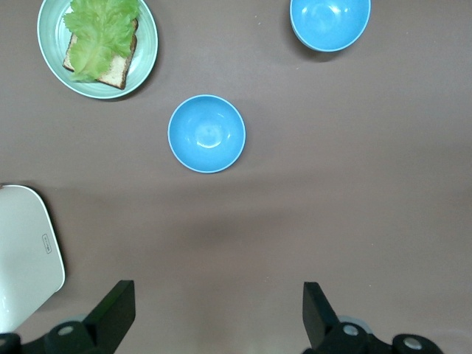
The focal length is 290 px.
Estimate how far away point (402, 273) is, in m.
0.621
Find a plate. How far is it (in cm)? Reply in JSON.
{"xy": [53, 32], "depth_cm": 49.2}
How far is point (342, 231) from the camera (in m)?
0.595
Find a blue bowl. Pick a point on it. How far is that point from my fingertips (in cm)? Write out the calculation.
Where the fingertips would meet: at (220, 288), depth ≈ 16.4 cm
Blue bowl: at (207, 130), depth ≈ 53.5 cm
Forward = object depth - fingertip depth = 53.5 - 16.4 = 37.1 cm
Right of the fingertips ≈ -4.7 cm
Down from the fingertips ≈ -15.5 cm
Distance = √(forward² + right² + down²) = √(37.1² + (-4.7)² + (-15.5)²) = 40.5 cm
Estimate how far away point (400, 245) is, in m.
0.608
